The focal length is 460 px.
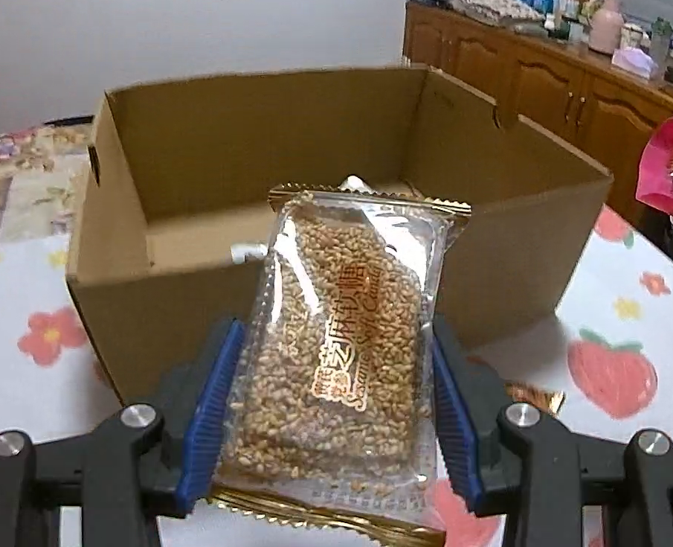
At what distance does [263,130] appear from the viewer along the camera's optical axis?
0.384 meters

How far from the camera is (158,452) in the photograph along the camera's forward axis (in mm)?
74

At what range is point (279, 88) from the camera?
1.201ft

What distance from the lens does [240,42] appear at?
1.883 metres

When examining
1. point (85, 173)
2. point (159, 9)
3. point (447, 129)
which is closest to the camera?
point (85, 173)

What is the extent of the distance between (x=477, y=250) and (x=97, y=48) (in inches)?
79.22

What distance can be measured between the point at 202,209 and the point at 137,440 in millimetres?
357

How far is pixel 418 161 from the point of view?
0.444 metres

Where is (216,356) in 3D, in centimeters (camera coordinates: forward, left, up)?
(10.1, 2.7, -1.9)

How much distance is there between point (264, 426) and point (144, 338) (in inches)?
4.00

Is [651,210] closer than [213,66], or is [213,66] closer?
[651,210]

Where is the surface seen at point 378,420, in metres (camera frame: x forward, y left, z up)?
(0.099, -0.009, -0.033)

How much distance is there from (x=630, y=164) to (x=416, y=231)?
147.3cm

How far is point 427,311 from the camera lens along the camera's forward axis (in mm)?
122

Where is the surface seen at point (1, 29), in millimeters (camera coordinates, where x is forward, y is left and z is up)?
(1341, 1443, 972)

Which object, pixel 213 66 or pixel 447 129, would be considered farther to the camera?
pixel 213 66

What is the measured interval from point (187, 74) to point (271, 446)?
212.0 centimetres

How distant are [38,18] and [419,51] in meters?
1.850

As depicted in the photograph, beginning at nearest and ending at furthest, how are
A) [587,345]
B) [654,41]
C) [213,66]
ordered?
[587,345]
[654,41]
[213,66]

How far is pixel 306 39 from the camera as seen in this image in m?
2.005

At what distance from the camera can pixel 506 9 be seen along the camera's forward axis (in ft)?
5.333

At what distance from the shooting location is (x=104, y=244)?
8.37 inches
